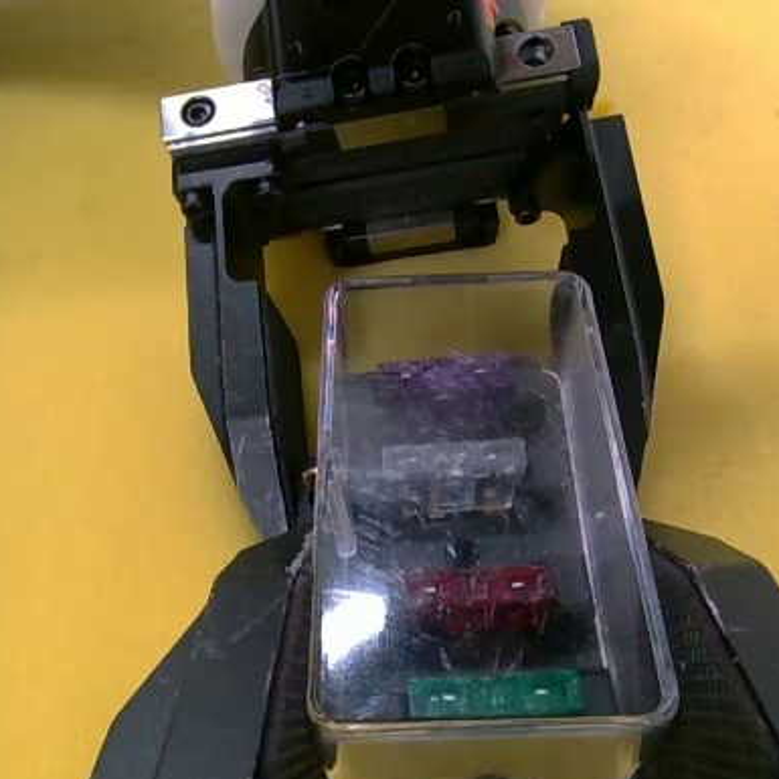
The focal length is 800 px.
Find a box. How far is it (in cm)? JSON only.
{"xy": [490, 656], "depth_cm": 8.1}
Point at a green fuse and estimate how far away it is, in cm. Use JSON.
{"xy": [523, 693], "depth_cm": 7.8}
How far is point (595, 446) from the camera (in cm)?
9.8
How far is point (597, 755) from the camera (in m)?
0.079
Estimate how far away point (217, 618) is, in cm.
7.6
